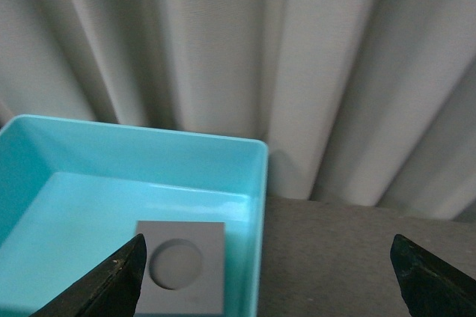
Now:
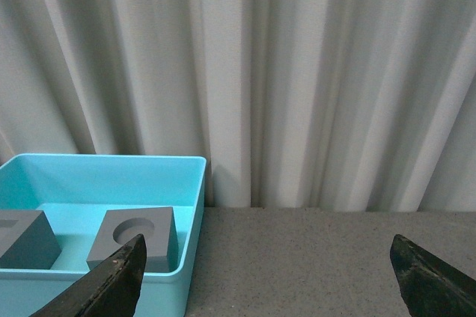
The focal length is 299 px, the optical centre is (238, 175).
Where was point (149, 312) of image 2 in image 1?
out of view
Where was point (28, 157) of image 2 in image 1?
[32, 120]
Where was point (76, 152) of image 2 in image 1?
[93, 117]
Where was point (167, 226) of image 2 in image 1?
[219, 260]
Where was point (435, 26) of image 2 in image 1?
out of view
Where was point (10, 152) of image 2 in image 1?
[7, 113]
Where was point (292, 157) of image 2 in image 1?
[383, 152]
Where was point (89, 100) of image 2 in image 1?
[108, 55]
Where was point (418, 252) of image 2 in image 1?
on the gripper
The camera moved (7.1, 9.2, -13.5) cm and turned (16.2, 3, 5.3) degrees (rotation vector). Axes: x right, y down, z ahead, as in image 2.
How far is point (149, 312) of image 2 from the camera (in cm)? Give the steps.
Match in image 1: out of view, so can't triangulate
Estimated depth: about 34.1 cm
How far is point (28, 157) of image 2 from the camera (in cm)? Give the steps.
Match in image 1: (32, 120)
Lens distortion: small
Without the rotation = (32, 120) rotated by (-16.2, -3, -5.3) degrees = (8, 225)
Parallax in y = 225 - 157 = 68 px
Pixels from centre = 225 - 175 = 50 px
Depth = (focal length * move down - pixels from centre * move ahead) / parallax = (299 * 9.2 - 50 * (-13.5)) / 68 = (2750.8 - (-675)) / 68 = 3425.8 / 68 = 50.4 cm
